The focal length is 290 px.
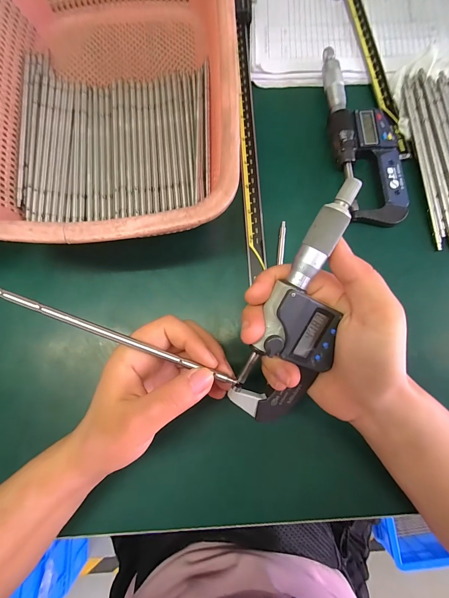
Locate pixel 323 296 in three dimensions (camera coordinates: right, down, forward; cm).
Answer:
(6.4, -0.2, 18.9)

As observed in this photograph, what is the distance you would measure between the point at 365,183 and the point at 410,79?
0.108 meters

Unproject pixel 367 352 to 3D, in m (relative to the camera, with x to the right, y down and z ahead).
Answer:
(0.079, 0.030, 0.161)

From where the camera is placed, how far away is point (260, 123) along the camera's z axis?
289mm

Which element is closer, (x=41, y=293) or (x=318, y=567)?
(x=41, y=293)

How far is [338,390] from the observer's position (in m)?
0.182

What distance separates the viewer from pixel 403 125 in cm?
27.6

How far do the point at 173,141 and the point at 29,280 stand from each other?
18.7cm

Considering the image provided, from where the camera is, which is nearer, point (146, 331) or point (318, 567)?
point (146, 331)

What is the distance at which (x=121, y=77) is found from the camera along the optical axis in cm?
28.6

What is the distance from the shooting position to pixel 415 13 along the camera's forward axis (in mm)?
300

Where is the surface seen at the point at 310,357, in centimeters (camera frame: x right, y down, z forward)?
(5.4, 3.7, 18.3)

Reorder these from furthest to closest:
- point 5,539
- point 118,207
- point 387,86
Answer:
point 387,86, point 118,207, point 5,539

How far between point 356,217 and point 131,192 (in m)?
0.204

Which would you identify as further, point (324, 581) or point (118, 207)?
point (324, 581)

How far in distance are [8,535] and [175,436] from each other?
4.60 inches

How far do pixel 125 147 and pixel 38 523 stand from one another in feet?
0.988

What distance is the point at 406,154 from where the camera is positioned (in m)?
0.273

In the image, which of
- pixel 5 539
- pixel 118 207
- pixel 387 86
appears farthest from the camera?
pixel 387 86

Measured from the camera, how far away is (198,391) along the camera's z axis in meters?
0.177

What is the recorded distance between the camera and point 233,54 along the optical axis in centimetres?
21.5

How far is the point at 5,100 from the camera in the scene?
26.2cm

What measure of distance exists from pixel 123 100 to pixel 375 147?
0.243 metres
